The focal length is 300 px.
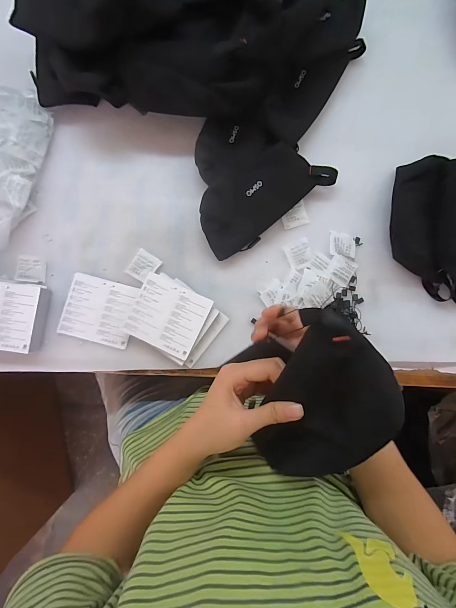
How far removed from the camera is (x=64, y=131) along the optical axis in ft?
1.493

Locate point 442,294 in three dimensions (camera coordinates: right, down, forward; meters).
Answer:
(0.319, -0.014, 0.430)

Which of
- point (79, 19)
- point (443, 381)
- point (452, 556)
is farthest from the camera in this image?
point (443, 381)

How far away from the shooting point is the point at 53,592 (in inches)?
9.67

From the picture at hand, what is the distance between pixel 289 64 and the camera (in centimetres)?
42.3

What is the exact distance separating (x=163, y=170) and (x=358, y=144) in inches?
12.08

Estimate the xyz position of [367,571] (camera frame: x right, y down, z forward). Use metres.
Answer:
(0.100, 0.191, 0.207)

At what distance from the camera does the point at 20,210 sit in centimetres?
42.7

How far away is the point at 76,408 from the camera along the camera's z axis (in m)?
1.182

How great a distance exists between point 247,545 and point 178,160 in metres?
0.481

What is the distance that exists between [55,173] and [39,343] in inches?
9.80

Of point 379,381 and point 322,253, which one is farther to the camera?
point 322,253

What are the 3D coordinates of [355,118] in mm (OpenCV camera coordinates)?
(202, -293, 464)

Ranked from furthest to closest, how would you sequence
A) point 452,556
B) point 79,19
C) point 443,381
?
point 443,381
point 79,19
point 452,556

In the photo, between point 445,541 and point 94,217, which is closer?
point 445,541

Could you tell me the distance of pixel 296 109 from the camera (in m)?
0.445

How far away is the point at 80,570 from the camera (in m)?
0.263

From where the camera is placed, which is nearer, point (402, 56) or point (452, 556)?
point (452, 556)

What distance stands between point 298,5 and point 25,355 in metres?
0.595

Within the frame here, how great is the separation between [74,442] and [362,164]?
4.287ft

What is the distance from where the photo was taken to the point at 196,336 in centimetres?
40.9

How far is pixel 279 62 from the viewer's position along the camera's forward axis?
412mm

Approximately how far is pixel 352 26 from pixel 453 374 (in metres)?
0.548
